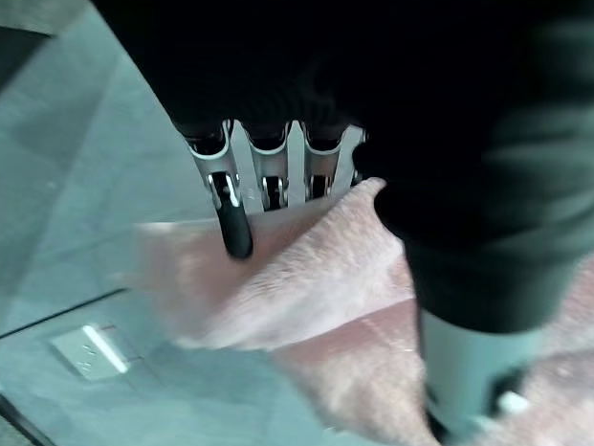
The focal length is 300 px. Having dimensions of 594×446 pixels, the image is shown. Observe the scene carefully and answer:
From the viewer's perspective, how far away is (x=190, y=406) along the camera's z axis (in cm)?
54.3

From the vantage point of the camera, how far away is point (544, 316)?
6.5 centimetres

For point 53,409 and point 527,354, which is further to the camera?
point 53,409

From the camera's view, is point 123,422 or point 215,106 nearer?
point 215,106

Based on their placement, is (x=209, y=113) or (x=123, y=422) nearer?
(x=209, y=113)

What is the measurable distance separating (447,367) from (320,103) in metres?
0.081

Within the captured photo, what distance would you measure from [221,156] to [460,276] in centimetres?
10.6

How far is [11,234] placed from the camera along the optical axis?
1.477ft

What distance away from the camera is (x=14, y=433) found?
2.102 feet

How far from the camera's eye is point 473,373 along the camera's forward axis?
0.250ft

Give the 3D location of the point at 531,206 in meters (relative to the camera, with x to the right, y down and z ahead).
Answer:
(0.043, -0.003, 0.053)

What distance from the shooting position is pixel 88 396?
1.998 feet

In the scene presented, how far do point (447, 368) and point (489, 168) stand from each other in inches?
2.42

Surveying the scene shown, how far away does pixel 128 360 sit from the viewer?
53.1 cm

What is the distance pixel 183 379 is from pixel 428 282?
56.9cm

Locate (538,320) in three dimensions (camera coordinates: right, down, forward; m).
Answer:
(0.053, 0.022, 0.064)

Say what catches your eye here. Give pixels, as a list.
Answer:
- cloth [307,280]

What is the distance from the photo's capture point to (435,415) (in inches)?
4.06
